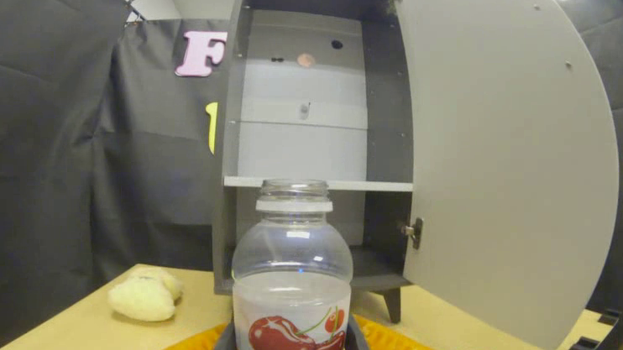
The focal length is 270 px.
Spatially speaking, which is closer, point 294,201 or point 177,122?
point 294,201

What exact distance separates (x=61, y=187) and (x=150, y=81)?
0.633 meters

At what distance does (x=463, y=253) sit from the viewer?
0.314 metres

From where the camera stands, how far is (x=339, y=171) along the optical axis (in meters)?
0.704

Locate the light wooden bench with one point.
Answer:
(80,346)

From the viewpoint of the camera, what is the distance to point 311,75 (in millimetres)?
701

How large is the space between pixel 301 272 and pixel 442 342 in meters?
0.480

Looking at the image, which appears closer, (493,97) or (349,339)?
(349,339)

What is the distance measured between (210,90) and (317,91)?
59.8 cm

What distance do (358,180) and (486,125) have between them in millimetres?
445

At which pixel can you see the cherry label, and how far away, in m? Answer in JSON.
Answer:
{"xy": [292, 313], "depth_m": 0.099}

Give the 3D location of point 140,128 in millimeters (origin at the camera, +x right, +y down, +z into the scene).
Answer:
(-661, -213, 882)

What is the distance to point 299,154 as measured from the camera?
68.1 centimetres

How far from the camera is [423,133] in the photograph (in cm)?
43.8

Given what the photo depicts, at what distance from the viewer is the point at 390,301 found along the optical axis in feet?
1.517

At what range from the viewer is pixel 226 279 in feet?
1.310

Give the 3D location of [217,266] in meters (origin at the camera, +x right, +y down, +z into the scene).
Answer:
(-0.147, 0.166, 0.386)

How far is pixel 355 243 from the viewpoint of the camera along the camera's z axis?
0.693 m

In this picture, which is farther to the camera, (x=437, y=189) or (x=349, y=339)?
(x=437, y=189)
